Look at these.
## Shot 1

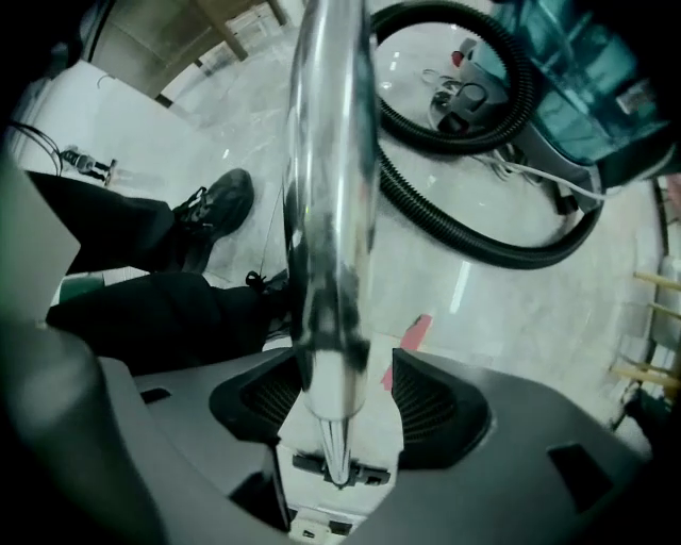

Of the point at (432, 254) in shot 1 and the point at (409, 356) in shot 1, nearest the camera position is the point at (409, 356) in shot 1.
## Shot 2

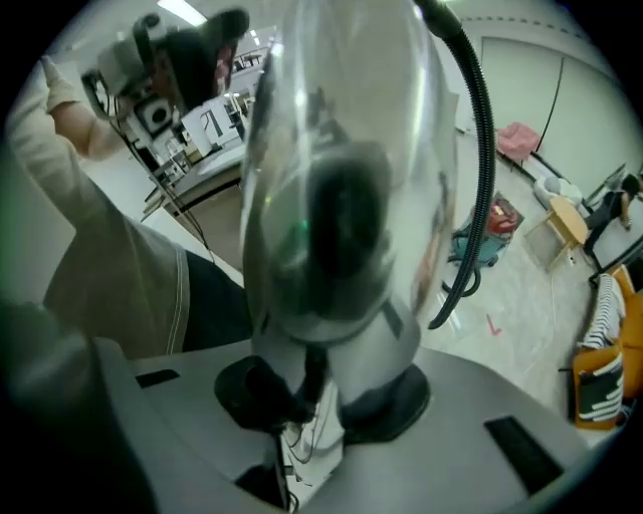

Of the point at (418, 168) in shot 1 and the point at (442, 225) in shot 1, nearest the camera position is the point at (442, 225) in shot 1.
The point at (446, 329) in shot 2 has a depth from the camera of 0.67 m.
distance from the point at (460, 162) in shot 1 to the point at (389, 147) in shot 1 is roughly 0.13 m
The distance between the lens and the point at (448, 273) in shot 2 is 0.83 m.
